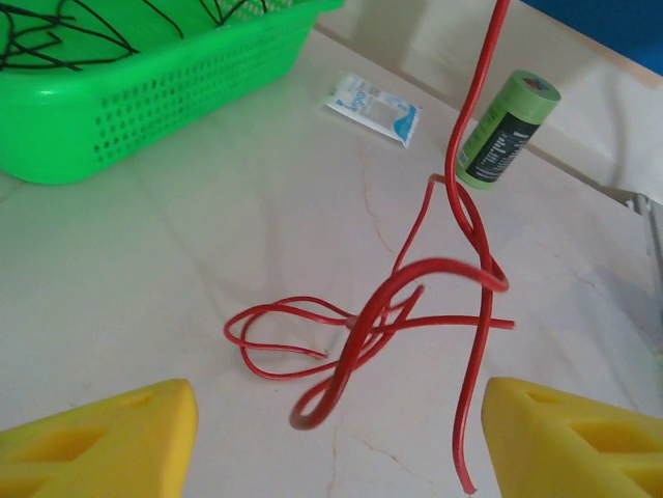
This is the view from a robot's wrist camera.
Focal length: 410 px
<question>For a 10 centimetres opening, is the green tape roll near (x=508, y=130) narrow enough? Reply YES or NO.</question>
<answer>YES</answer>
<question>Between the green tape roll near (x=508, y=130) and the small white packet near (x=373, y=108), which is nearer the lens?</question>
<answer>green tape roll</answer>
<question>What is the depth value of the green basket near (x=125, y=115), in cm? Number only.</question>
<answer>25.0</answer>
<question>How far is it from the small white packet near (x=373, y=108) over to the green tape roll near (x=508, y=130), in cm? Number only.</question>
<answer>14.5</answer>
